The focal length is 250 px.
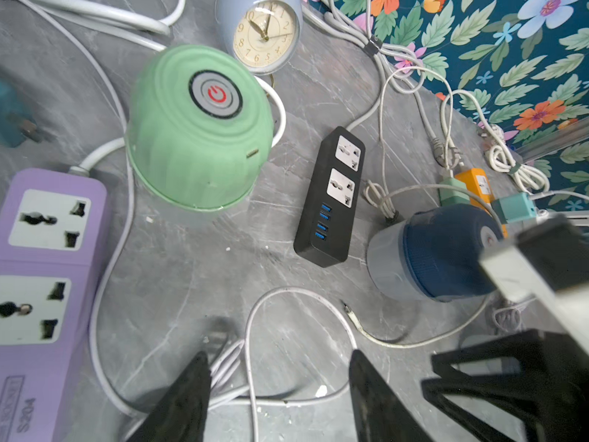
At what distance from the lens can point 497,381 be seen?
0.519 ft

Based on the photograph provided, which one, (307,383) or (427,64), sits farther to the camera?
(427,64)

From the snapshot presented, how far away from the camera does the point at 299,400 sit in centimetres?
21.7

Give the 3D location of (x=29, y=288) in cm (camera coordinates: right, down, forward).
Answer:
(-14.9, 3.6, 13.2)

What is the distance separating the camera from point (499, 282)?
160 millimetres

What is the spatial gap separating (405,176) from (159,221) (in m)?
0.36

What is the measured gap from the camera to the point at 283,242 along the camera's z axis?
256 mm

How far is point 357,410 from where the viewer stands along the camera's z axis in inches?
3.35

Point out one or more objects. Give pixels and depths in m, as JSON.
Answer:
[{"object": "purple power strip", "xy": [27, 276], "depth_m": 0.133}]

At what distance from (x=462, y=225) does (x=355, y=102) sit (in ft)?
0.83

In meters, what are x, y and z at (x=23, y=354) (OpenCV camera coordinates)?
(-0.144, 0.066, 0.124)

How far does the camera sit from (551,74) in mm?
520

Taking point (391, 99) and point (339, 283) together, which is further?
point (391, 99)

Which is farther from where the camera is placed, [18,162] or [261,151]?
[18,162]

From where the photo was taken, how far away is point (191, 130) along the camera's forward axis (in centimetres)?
12.2

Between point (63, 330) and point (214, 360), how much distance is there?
0.10m

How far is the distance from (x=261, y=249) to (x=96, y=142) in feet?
0.53

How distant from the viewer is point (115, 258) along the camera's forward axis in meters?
0.18
